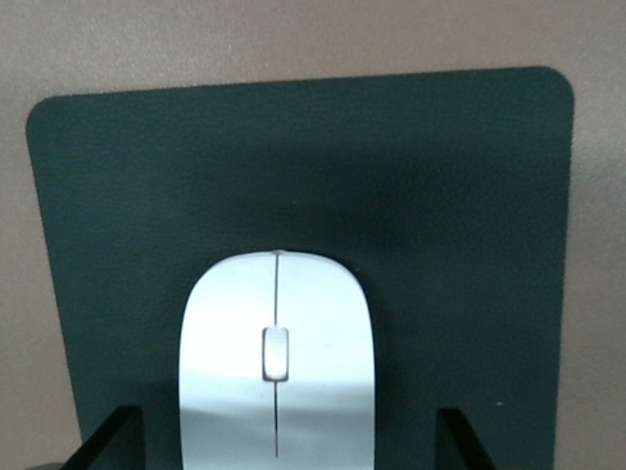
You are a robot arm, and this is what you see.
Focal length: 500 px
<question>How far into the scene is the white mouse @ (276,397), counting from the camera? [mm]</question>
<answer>146 mm.</answer>
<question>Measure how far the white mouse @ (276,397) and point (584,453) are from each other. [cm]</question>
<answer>11.2 cm.</answer>
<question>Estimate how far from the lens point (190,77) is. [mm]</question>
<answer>148 mm.</answer>
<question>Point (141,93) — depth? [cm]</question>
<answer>14.9 cm.</answer>
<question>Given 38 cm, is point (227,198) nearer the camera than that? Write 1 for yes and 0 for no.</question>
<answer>1</answer>
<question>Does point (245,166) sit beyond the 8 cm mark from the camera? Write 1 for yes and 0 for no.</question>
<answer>1</answer>
